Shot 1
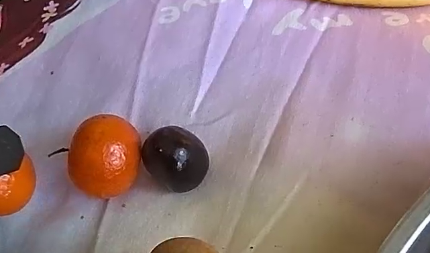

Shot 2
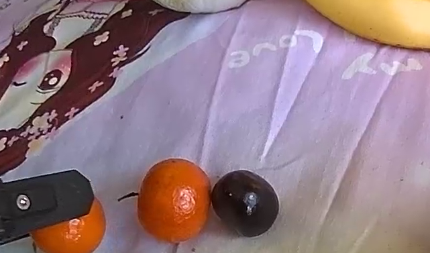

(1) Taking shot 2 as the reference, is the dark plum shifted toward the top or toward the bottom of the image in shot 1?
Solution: toward the top
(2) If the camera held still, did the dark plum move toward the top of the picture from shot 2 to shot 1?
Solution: yes
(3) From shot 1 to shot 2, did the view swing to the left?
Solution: yes
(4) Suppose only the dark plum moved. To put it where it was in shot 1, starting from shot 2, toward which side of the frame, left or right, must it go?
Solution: left
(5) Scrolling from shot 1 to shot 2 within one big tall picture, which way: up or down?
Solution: up
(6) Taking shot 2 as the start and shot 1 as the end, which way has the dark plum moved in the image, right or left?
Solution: left
